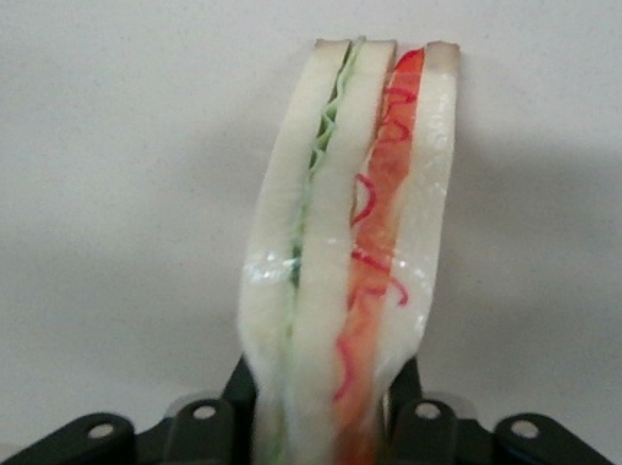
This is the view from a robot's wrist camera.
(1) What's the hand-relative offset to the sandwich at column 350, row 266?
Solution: Right 6 mm, up 39 mm and back 27 mm.
